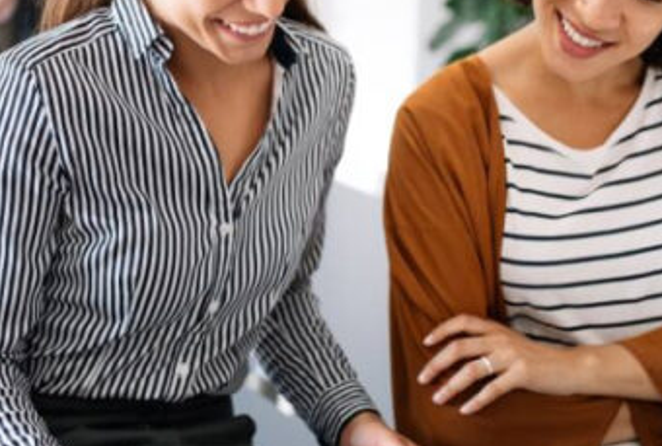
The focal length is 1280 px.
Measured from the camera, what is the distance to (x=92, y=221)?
4.11 feet

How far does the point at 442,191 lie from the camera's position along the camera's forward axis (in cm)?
147

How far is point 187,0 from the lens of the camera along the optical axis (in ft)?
3.86

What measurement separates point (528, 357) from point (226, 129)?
16.7 inches

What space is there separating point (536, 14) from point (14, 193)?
0.68m

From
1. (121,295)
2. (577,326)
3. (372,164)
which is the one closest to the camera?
(121,295)

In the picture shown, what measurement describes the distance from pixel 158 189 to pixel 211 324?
0.17m

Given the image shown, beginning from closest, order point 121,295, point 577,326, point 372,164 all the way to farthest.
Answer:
point 121,295 < point 577,326 < point 372,164

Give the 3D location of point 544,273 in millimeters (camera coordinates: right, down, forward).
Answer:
(247, 58, 1496)

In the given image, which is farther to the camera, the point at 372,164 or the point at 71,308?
the point at 372,164

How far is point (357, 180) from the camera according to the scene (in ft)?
16.5

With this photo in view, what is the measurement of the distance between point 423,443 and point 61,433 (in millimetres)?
420

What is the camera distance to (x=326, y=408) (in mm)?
1514

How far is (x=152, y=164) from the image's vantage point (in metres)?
1.27

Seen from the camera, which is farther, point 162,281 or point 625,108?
point 625,108

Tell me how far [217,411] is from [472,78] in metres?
0.49

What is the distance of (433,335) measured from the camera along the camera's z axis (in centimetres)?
144

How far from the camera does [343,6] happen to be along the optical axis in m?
5.16

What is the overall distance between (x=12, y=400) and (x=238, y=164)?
34 centimetres

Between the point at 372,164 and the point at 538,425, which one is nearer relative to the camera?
the point at 538,425

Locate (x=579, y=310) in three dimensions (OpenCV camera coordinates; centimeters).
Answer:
(29, 10, 152)

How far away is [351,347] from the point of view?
209 centimetres

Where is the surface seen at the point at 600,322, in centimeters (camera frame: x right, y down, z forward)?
(32, 12, 153)
